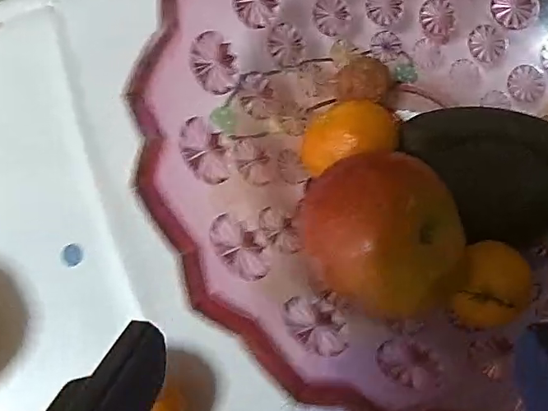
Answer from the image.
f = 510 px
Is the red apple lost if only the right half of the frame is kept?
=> No
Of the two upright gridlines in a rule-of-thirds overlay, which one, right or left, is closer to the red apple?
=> Right
